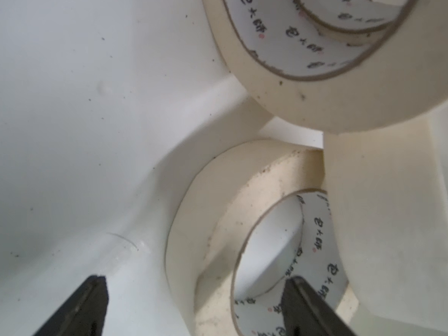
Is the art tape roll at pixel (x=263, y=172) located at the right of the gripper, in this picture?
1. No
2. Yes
2
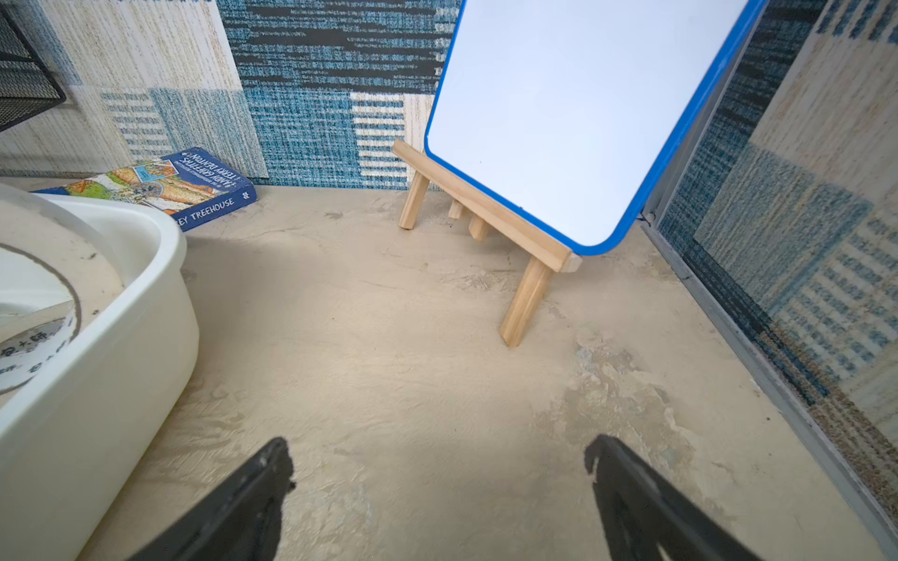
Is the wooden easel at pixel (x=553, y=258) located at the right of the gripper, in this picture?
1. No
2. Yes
2
